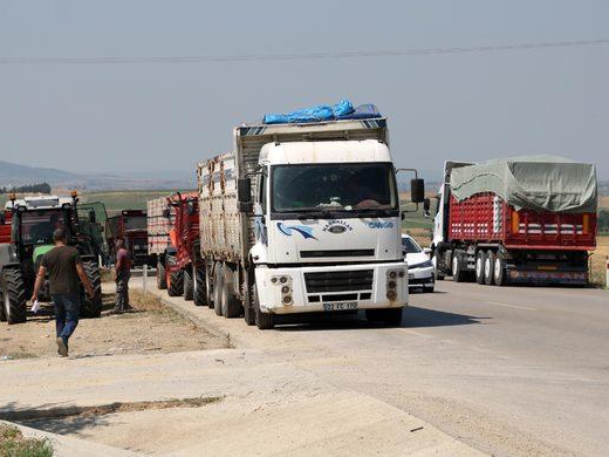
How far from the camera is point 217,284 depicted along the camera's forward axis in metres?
26.4

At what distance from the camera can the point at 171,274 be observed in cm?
3623

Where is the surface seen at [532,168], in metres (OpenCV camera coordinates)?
(6.83, -1.81, 39.40)

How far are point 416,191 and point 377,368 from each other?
7389 millimetres

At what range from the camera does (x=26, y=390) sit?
542 inches

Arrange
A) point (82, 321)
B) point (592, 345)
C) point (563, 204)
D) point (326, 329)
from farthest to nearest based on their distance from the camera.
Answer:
point (563, 204) > point (82, 321) > point (326, 329) > point (592, 345)

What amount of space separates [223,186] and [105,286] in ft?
83.4

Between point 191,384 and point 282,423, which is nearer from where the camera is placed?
point 282,423

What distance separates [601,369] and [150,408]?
5.45m

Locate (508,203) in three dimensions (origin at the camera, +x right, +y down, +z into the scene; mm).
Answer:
(6039, -744, 38790)

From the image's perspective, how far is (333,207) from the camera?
68.6 feet

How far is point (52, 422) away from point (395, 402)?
10.2 feet

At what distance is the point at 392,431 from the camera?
10.1 meters

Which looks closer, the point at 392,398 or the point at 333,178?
the point at 392,398

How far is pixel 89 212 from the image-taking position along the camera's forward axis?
29.1 meters

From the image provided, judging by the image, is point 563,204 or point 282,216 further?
point 563,204

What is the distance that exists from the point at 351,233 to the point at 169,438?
1037 cm

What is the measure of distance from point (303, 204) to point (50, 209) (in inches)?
375

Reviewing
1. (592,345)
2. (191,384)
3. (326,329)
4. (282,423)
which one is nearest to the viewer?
(282,423)

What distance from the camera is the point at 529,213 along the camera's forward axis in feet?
126

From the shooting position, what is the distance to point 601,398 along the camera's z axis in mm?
12390

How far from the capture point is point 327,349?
58.2ft

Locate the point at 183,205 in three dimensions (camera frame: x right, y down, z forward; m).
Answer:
(-3.23, -0.61, 34.89)
